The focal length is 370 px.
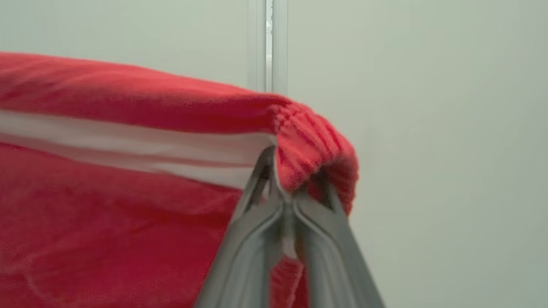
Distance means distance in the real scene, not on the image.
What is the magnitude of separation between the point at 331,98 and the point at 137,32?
42.2cm

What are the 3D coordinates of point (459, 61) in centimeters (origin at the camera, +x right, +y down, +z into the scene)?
(33.7, -16.7, 66.0)

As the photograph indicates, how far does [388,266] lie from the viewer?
0.681 m

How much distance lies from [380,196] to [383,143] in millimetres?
97

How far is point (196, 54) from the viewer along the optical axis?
73.6cm

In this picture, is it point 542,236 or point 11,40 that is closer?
point 542,236

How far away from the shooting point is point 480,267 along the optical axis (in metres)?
0.653

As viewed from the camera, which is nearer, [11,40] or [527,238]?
[527,238]

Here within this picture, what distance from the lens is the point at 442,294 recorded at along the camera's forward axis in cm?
66.4

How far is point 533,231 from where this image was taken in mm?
638

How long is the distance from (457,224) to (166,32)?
661 millimetres

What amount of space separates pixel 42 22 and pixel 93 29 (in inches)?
5.04

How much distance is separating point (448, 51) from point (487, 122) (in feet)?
0.476

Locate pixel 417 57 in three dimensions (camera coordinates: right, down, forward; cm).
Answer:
(26.6, -17.7, 67.3)

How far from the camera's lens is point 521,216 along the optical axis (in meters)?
0.641

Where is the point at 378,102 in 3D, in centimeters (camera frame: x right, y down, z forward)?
(19.6, -9.6, 68.5)

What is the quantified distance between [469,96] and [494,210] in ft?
0.666

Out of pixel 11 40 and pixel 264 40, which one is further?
pixel 11 40

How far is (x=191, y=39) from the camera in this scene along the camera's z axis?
73.7cm

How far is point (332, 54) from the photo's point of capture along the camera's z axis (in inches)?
27.58

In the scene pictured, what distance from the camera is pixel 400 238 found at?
0.678m
